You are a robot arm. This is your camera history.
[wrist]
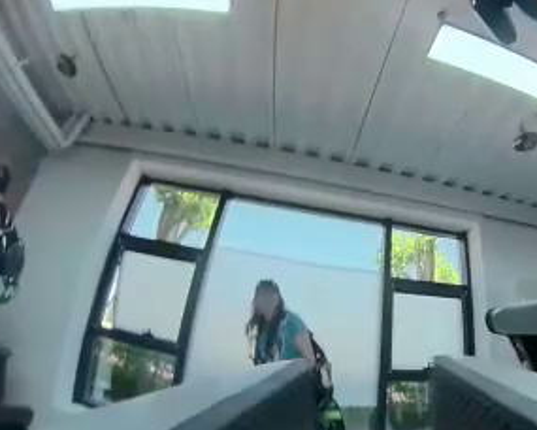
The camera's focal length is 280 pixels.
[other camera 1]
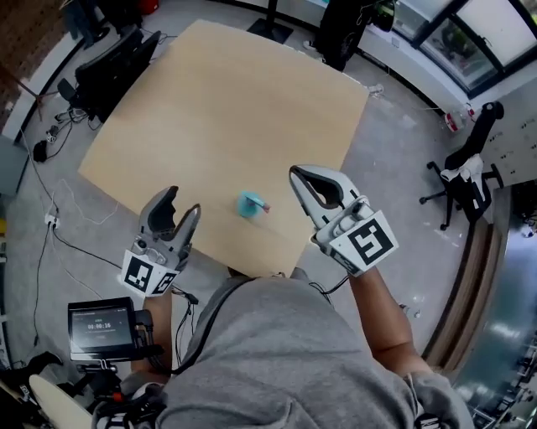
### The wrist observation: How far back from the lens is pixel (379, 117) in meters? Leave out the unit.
2.01

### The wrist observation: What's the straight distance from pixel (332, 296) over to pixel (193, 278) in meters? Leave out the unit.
1.26

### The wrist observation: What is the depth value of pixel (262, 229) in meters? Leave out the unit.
2.85

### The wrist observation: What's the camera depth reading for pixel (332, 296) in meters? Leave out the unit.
2.50

